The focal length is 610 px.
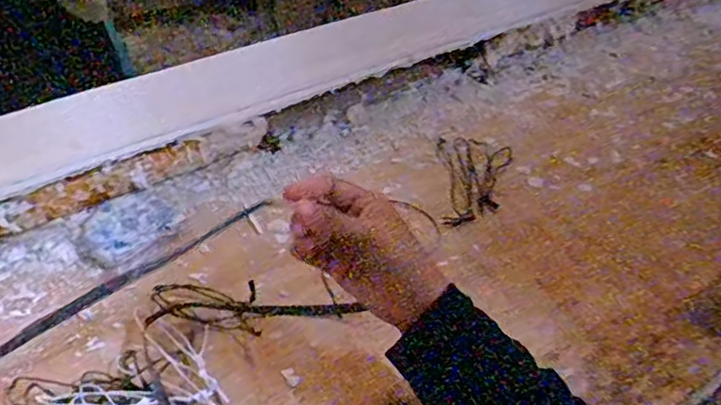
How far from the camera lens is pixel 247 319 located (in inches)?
20.46

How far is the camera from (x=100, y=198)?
1.970 ft

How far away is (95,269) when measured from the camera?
54.7 cm

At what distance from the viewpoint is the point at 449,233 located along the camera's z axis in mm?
626

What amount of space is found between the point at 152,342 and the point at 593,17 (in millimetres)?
826

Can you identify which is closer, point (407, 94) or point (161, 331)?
point (161, 331)

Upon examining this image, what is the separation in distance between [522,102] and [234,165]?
0.405 m

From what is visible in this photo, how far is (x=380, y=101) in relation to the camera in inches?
30.79

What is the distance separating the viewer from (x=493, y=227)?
2.112ft

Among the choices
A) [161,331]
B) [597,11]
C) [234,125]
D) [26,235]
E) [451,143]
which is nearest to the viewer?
[161,331]

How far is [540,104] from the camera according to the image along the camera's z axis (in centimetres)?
83.5

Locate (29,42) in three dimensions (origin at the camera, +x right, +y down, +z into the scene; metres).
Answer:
(-0.600, -0.289, 1.057)

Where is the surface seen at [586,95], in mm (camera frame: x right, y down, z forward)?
(311, -148, 863)

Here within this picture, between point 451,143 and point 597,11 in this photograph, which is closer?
point 451,143

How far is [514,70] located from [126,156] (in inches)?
22.08

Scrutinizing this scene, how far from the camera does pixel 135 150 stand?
598mm

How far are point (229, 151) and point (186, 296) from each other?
0.198m

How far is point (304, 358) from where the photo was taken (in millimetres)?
498

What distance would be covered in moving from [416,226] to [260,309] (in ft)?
0.612

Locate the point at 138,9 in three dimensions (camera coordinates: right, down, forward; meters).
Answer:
(-0.450, -0.390, 1.195)

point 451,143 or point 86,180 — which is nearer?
point 86,180

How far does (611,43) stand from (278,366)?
75.8 centimetres

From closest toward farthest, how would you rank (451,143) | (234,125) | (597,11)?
(234,125)
(451,143)
(597,11)
